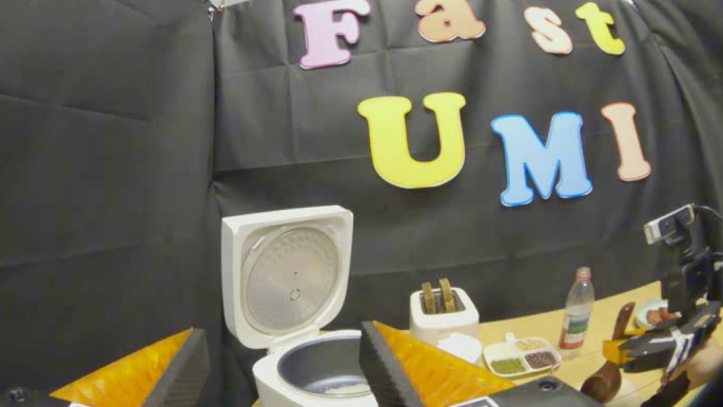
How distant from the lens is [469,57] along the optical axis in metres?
1.044

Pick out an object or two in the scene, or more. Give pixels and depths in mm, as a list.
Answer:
- dark inner pot [327,366]: 610 mm

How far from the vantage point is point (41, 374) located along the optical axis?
0.393 m

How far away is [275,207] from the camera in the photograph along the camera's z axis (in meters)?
1.083

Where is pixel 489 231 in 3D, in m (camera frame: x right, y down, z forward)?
(0.413, 0.102, 1.019)

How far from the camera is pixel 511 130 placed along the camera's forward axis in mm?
1015

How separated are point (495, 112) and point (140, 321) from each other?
1.299 metres

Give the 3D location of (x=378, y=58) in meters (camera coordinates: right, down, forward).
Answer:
(0.086, -0.568, 1.084)

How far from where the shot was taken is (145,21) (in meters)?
0.791

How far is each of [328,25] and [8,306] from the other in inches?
55.49

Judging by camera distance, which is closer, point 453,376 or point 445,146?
point 453,376

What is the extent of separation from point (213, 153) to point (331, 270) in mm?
781

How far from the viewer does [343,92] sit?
108.9cm

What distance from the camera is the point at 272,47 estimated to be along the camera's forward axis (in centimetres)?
113.6

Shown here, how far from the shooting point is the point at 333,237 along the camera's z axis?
60.4 centimetres

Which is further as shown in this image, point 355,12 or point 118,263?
point 355,12

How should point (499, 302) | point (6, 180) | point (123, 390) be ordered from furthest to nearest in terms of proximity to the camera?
point (499, 302), point (6, 180), point (123, 390)

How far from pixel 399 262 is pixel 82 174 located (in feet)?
3.091
